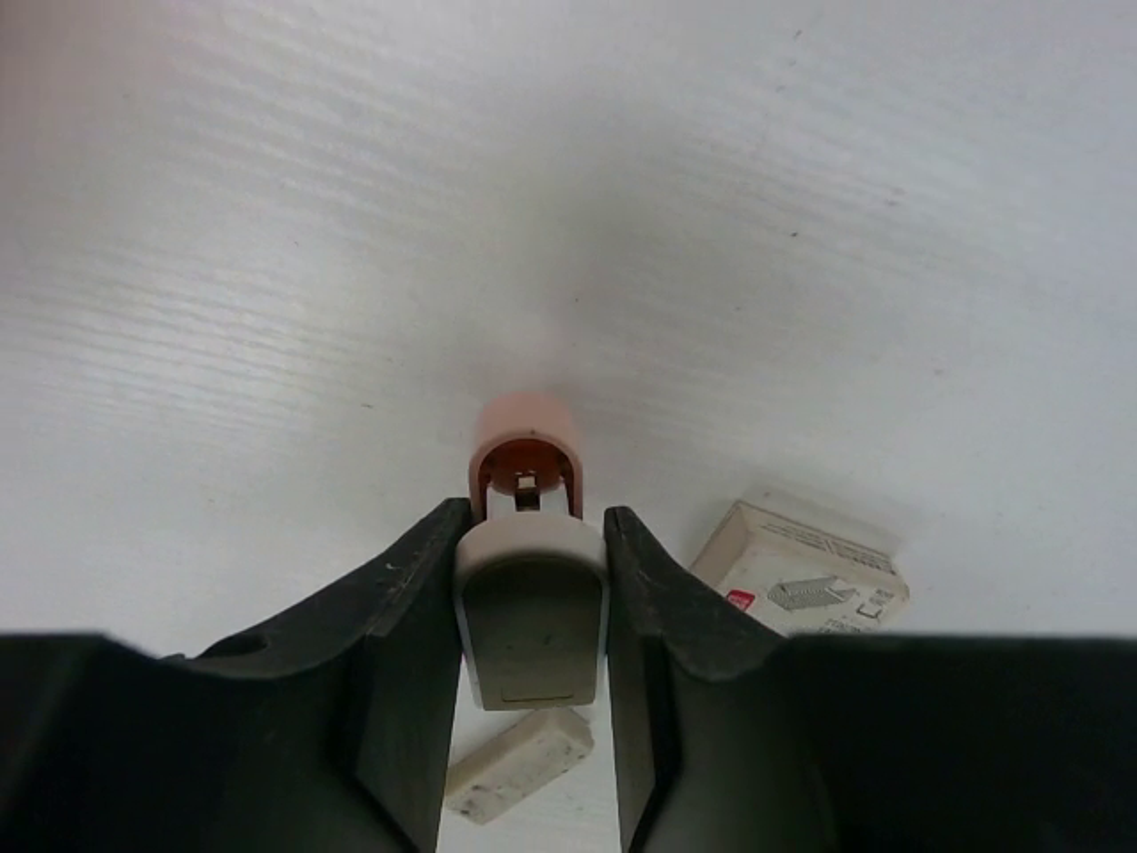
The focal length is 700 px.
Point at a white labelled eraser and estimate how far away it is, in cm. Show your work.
Position in the image: (800, 574)
Edge pixels: (706, 545), (894, 615)
Apparent size = √((894 − 706)² + (615 − 545)²) = 201 px
Real size ≈ 5.7 cm
Depth = focal length × real size ÷ apparent size = 700 × 5.7 ÷ 201 = 19.9 cm
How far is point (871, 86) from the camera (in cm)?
14.1
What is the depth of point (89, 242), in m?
0.147
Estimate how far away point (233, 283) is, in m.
0.154
